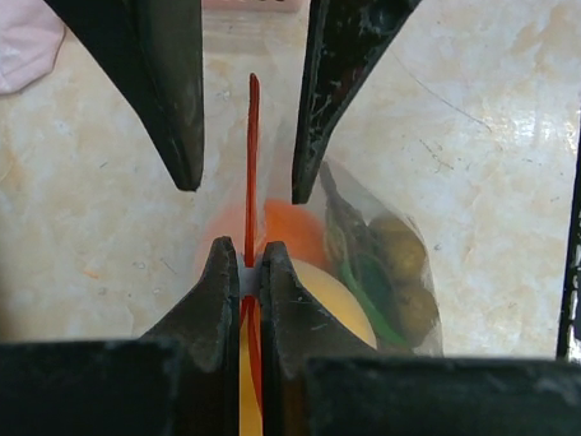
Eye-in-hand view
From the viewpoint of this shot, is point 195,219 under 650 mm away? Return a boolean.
true

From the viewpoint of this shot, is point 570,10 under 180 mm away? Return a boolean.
false

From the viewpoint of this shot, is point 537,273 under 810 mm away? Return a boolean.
true

